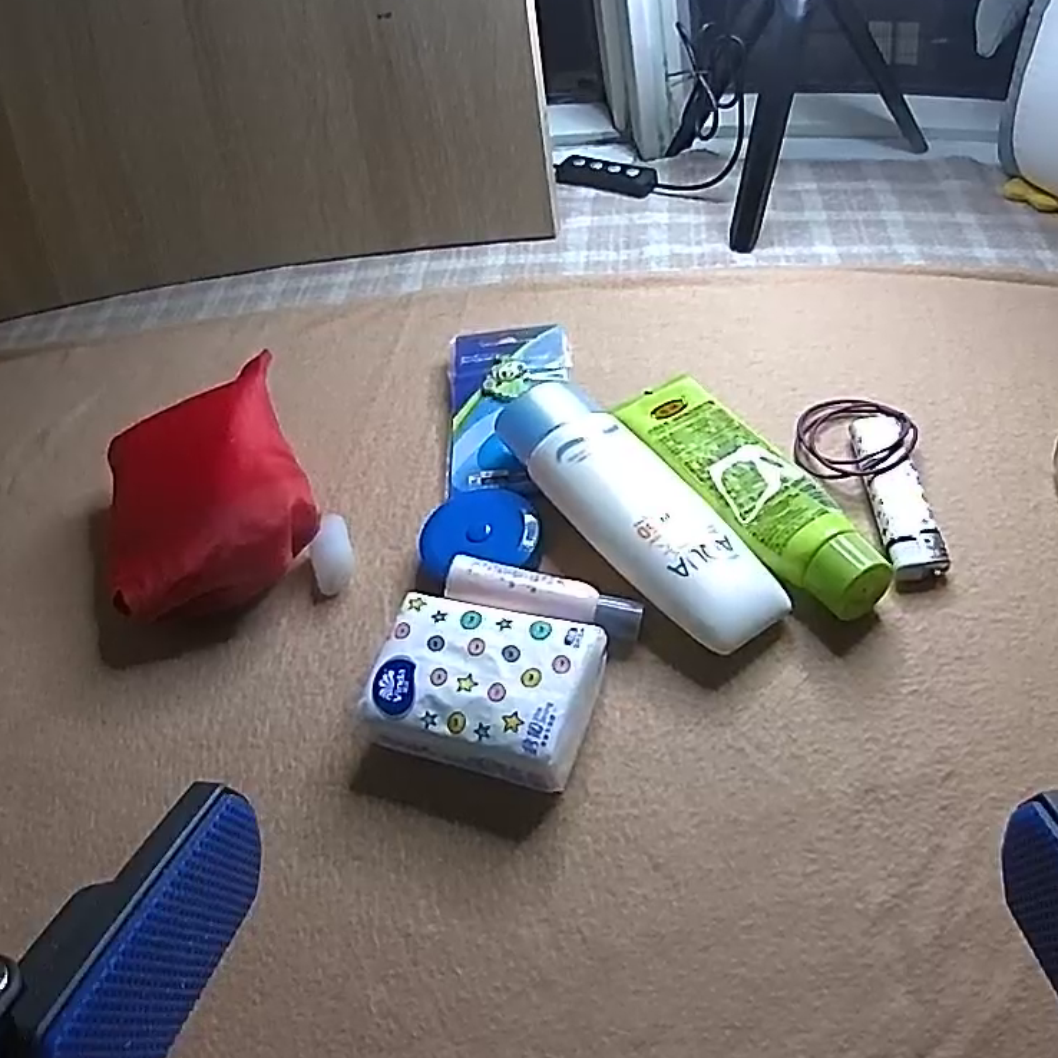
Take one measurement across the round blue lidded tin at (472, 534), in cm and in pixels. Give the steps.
Real span ~ 5.0 cm
Endpoints: (418, 546), (539, 521)
Span in pixels = sqrt((539 - 418)**2 + (546 - 521)**2) = 124 px
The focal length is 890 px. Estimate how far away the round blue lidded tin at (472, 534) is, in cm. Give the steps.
Depth = focal length * real span / span in pixels = 890 * 5.0 / 124 = 35.9 cm
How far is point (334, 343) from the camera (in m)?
0.470
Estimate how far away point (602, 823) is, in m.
0.283
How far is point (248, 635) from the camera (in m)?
0.347
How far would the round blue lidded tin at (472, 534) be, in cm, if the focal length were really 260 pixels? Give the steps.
Depth = focal length * real span / span in pixels = 260 * 5.0 / 124 = 10.5 cm
